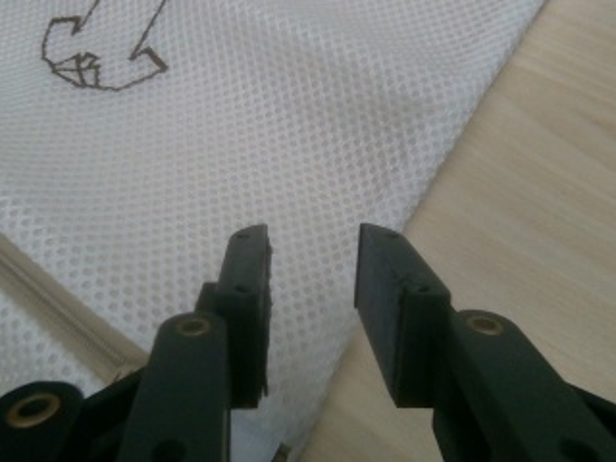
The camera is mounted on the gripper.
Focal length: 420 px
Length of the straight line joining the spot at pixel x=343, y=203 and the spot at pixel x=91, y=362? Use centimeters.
~9.3 centimeters

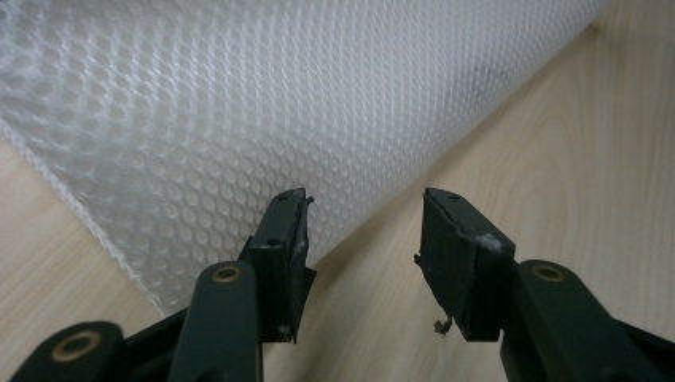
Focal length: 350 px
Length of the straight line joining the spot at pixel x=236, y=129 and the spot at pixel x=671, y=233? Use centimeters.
~18.3 centimeters

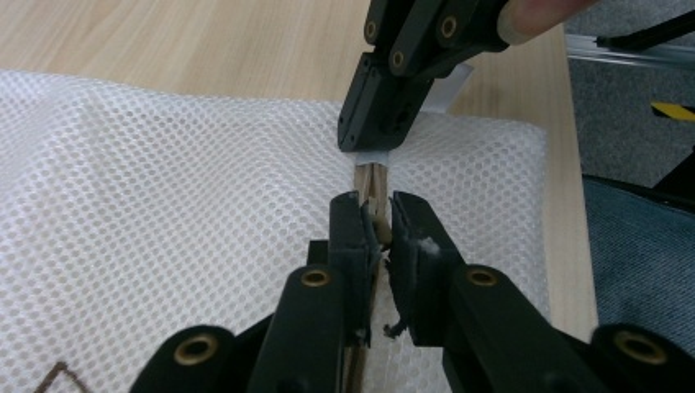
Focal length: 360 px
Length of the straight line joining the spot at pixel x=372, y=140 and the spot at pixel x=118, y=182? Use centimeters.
~10.5 centimeters

